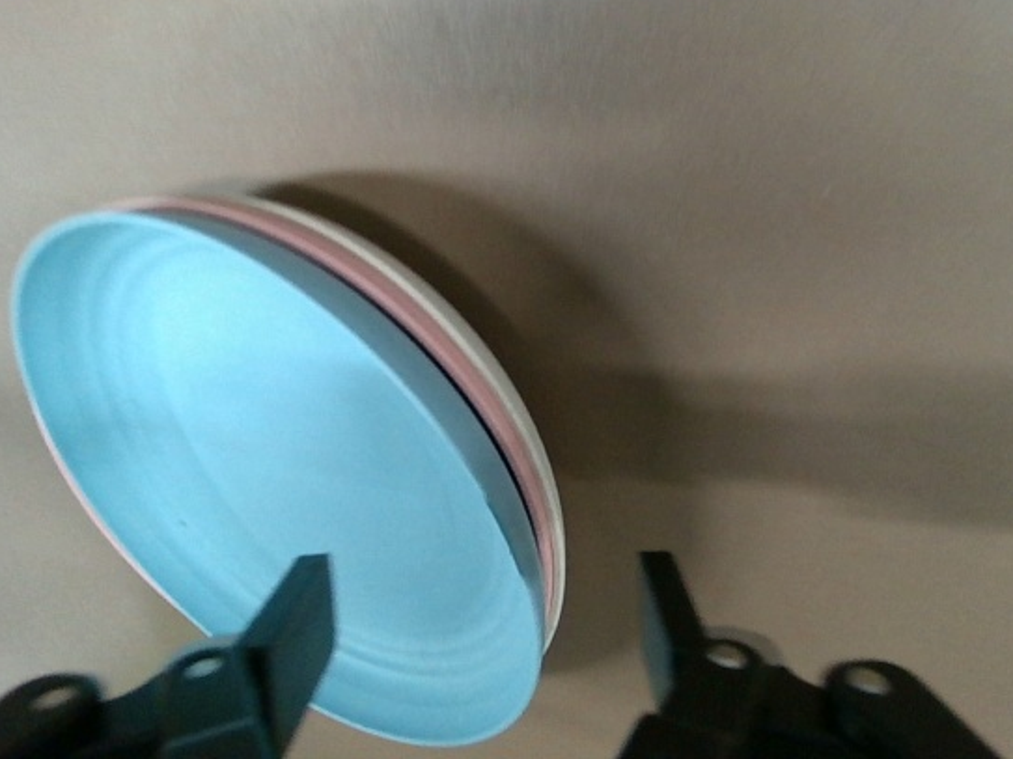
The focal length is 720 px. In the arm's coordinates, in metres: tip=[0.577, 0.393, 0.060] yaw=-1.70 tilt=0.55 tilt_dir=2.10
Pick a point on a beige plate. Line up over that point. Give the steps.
Beige plate: pixel (553, 538)
Spot straight below the gripper: (528, 517)
Gap right in the image ~ 0.005 m
Gap up in the image ~ -0.008 m
Image right, in the arm's axes = (cos(yaw), sin(yaw)) = (cos(-1.70), sin(-1.70)) = (-0.129, -0.992)
Image up, in the arm's axes = (-sin(yaw), cos(yaw)) = (0.992, -0.129)
Move = gap right * image right + gap up * image up = 0.005 * (-0.129, -0.992) + (-0.008) * (0.992, -0.129) = (-0.009, -0.004) m
New position = tip + move = (0.577, 0.393) + (-0.009, -0.004) = (0.568, 0.389) m
Length of the move = sqrt((-0.009)**2 + (-0.004)**2) = 0.010 m
Already lined up (within 0.02 m)? 0.010 < 0.02, so yes
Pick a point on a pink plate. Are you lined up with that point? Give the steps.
Pink plate: pixel (379, 280)
Spot straight below the gripper: (528, 517)
Gap right in the image ~ -0.034 m
Gap up in the image ~ 0.060 m
Image right, in the arm's axes = (cos(yaw), sin(yaw)) = (cos(-1.70), sin(-1.70)) = (-0.129, -0.992)
Image up, in the arm's axes = (-sin(yaw), cos(yaw)) = (0.992, -0.129)
Move = gap right * image right + gap up * image up = -0.034 * (-0.129, -0.992) + 0.060 * (0.992, -0.129) = (0.064, 0.026) m
New position = tip + move = (0.577, 0.393) + (0.064, 0.026) = (0.641, 0.419) m
Length of the move = sqrt(0.064**2 + 0.026**2) = 0.069 m
Lined up (within 0.02 m)? 0.069 >= 0.02, so no
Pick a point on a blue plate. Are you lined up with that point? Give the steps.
Blue plate: pixel (269, 480)
Spot straight below the gripper: (528, 517)
Gap right in the image ~ -0.106 m
Gap up in the image ~ -0.035 m (as if seen from straight overhead; perspective puts the point's pixel above the landing spot)
Image right, in the arm's axes = (cos(yaw), sin(yaw)) = (cos(-1.70), sin(-1.70)) = (-0.129, -0.992)
Image up, in the arm's axes = (-sin(yaw), cos(yaw)) = (0.992, -0.129)
Move = gap right * image right + gap up * image up = -0.106 * (-0.129, -0.992) + (-0.035) * (0.992, -0.129) = (-0.021, 0.110) m
New position = tip + move = (0.577, 0.393) + (-0.021, 0.110) = (0.556, 0.503) m
Length of the move = sqrt((-0.021)**2 + 0.110**2) = 0.112 m
Lined up (within 0.02 m)? 0.112 >= 0.02, so no
